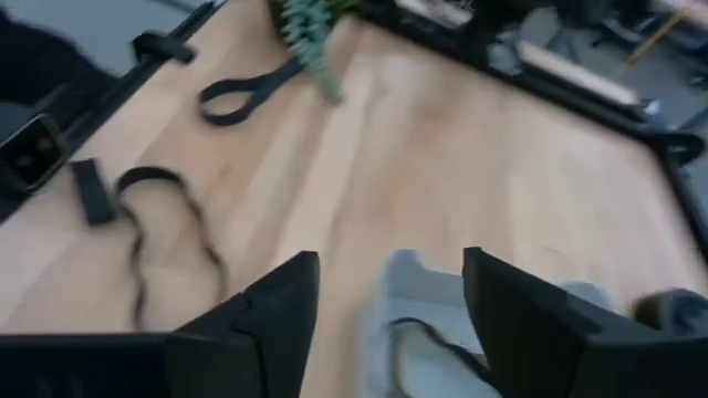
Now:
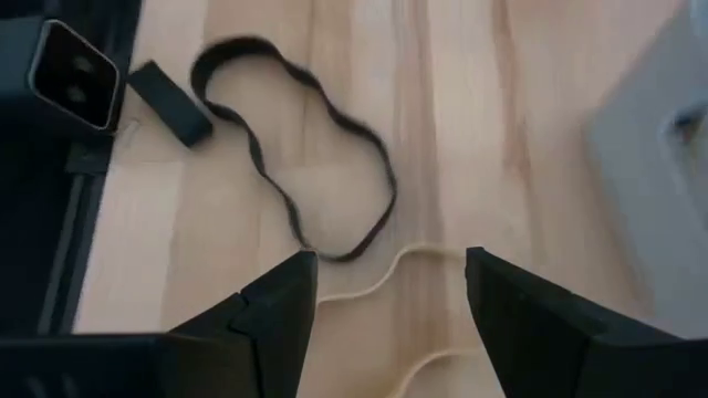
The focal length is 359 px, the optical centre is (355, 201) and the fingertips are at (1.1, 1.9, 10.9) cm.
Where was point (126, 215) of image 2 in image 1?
[3, 256]
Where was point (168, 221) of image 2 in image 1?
[37, 270]
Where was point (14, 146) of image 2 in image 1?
out of view
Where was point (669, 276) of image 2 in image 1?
out of view
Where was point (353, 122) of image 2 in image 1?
[213, 253]
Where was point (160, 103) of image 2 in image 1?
[86, 188]
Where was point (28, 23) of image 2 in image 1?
[20, 110]
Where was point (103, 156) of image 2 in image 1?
[12, 206]
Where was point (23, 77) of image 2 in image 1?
out of view
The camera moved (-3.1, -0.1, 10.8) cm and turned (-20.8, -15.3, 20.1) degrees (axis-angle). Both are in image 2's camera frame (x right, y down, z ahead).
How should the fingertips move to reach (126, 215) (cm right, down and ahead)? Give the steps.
Same point in image 1: (3, 256)
Lens distortion: small
Without the rotation = (3, 256) rotated by (20.8, 15.3, -20.1) degrees = (172, 208)
Parallax in x = 172 - 126 = 46 px
Pixels from centre = 172 - 355 = -183 px
Depth = (focal length × move right - pixels from centre × move ahead) / parallax = (359 × (-3.1) - (-183) × 10.8) / 46 = (-1112.9 - (-1976.4)) / 46 = 863.5 / 46 = 18.8 cm
Right of the camera = (x - centre x) × depth / focal length = (126 - 355) × 18.8 / 359 = -12.0 cm
Down from the camera = (y - centre y) × depth / focal length = (215 - 201) × 18.8 / 359 = 0.7 cm
Offset = (right, down, depth) - fingertips = (-12.0, 0.7, 18.8) - (1.1, 1.9, 10.9) = (-13.1, -1.2, 7.9) cm
Between the fingers? no
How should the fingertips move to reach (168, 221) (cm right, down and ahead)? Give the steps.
Same point in image 1: (37, 270)
Lens distortion: small, but there's too little parallax to triangulate reliably
Depth by eye ≈ 19.1 cm
Right of the camera = (x - centre x) × depth / focal length = (168 - 355) × 19.1 / 359 = -9.9 cm
Down from the camera = (y - centre y) × depth / focal length = (221 - 201) × 19.1 / 359 = 1.1 cm
Offset = (right, down, depth) - fingertips = (-9.9, 1.1, 19.1) - (1.1, 1.9, 10.9) = (-11.0, -0.8, 8.2) cm
Between the fingers? no
